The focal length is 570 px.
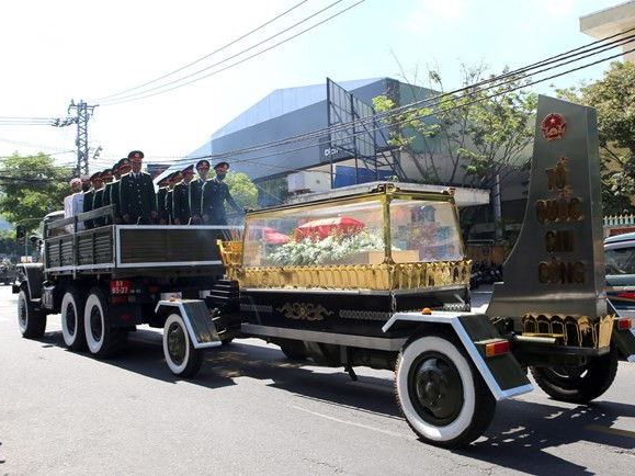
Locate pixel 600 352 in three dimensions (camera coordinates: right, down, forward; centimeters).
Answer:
(246, 100, 490)

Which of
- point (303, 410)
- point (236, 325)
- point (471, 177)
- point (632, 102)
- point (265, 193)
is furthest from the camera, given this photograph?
point (265, 193)

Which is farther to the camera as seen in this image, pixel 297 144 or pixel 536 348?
pixel 297 144

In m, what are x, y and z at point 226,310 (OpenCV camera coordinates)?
(-1.26, 1.01, 7.91)

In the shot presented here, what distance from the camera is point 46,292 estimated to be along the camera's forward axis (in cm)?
1161

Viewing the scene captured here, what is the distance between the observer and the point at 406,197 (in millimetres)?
6166

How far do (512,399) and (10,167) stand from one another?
36.4 meters

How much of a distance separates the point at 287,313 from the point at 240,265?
1.32m

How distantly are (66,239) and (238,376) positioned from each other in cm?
518

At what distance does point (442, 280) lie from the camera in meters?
6.28

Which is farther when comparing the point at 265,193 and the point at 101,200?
the point at 265,193

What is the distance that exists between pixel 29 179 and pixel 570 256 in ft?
105

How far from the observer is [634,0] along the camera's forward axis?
2247 centimetres

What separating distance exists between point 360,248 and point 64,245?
7230 mm

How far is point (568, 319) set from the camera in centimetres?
505

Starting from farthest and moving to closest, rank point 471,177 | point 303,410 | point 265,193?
point 265,193 → point 471,177 → point 303,410

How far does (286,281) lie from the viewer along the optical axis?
7030mm

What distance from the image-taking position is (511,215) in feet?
108

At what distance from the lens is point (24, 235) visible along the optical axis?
14052mm

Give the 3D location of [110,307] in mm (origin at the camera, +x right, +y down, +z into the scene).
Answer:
(-3368, 1132, 9277)

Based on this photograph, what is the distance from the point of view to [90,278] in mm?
10319

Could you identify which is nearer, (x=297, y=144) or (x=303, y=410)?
(x=303, y=410)

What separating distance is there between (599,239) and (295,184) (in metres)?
23.0
